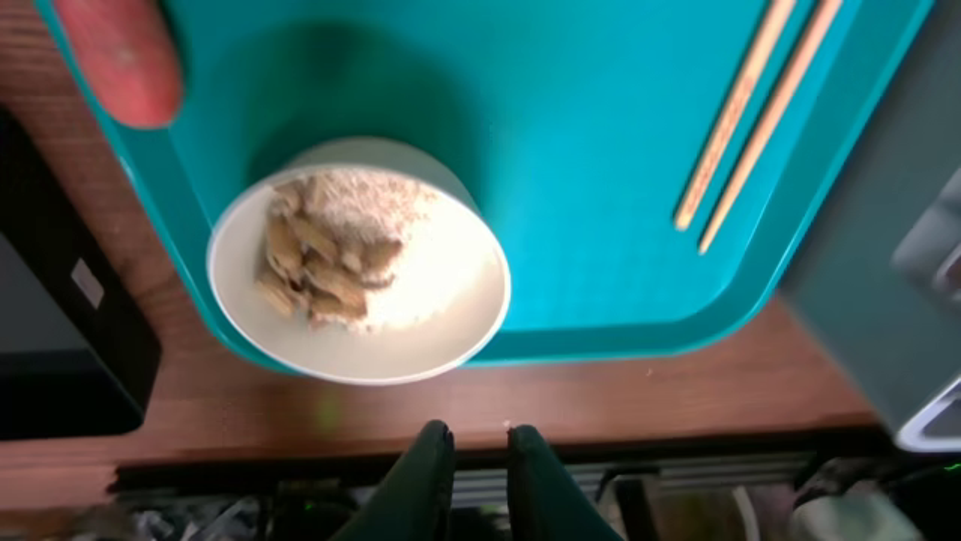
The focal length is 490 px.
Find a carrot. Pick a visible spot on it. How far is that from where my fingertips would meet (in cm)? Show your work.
Where the fingertips would meet: at (477, 444), depth ≈ 9.5 cm
Carrot: at (114, 29), depth ≈ 14.7 cm
Ahead = object depth - fingertip depth = 14.7 - 9.5 = 5.2 cm
Right of the fingertips ≈ -11.1 cm
Down from the fingertips ≈ -10.8 cm
Total distance = sqrt(ahead^2 + right^2 + down^2) = sqrt(5.2^2 + (-11.1)^2 + (-10.8)^2) = 16.3 cm
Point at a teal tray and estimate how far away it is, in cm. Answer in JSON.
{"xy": [556, 95], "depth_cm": 19.7}
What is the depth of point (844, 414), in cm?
38.9
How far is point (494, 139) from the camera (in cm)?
20.7
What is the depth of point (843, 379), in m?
0.356
